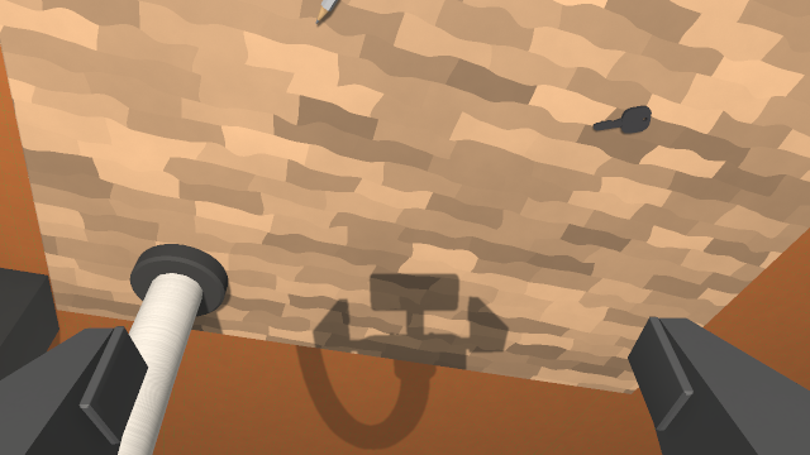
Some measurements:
How much farther forward along the gripper's pointing direction is the key @ x=628, y=120 than the fingertips?
30.1 cm

If the end effector travels 12 cm straight along where it's pointed, does it stop short of the spot at pixel x=317, y=116?
Yes

How far off are the gripper fingertips from the spot at pixel x=436, y=144?
34.3 cm

